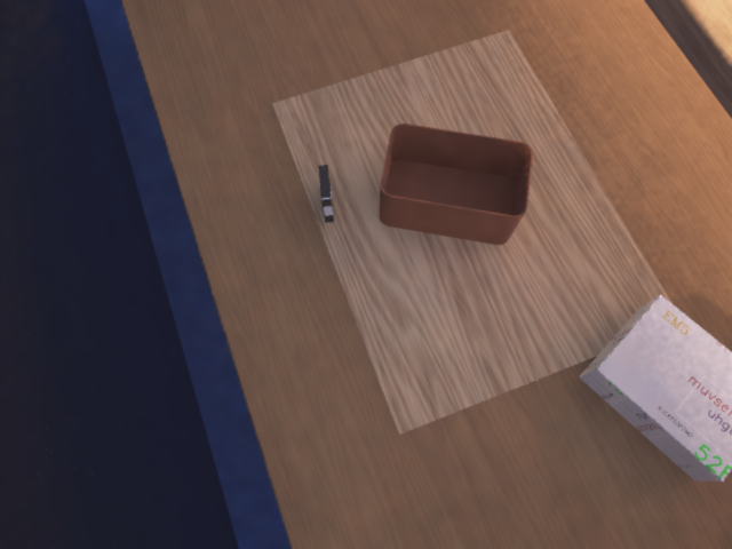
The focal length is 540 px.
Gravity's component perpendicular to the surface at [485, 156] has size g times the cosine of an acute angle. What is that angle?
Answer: approximately 90°
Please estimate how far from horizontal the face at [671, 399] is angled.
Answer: approximately 0°
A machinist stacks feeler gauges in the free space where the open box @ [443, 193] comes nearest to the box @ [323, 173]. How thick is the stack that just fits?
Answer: approximately 0.05m
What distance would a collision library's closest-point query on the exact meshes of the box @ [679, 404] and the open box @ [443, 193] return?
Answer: approximately 0.15m
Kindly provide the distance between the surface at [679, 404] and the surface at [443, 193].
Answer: approximately 0.32m
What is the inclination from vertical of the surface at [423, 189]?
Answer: approximately 90°
